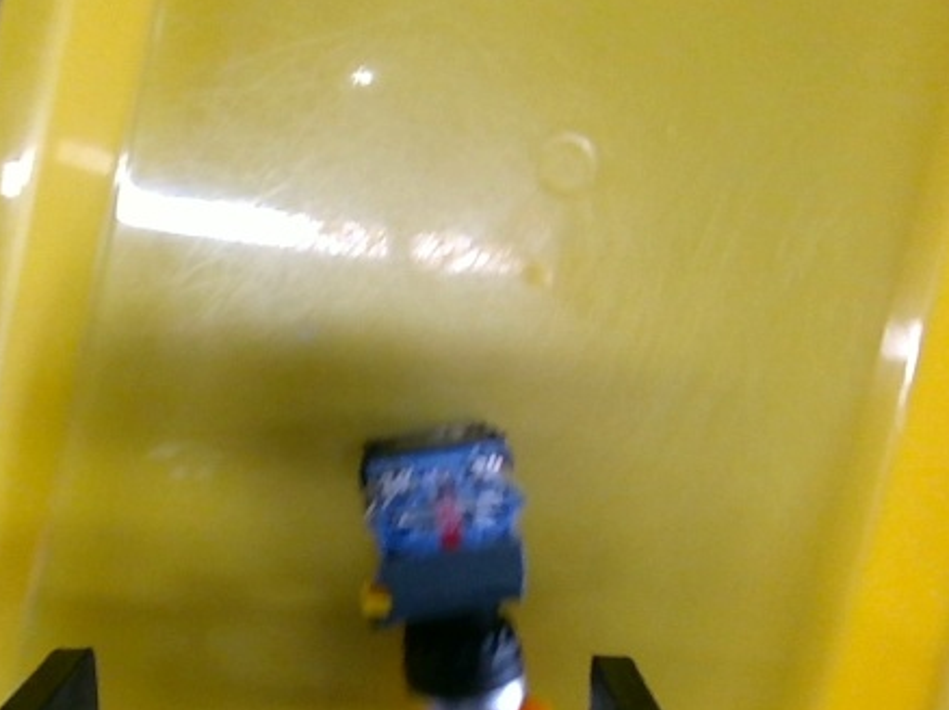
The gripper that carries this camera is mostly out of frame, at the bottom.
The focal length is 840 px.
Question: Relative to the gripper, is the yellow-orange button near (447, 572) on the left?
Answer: No.

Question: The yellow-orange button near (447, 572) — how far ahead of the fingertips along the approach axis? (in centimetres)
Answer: 3.1 cm.

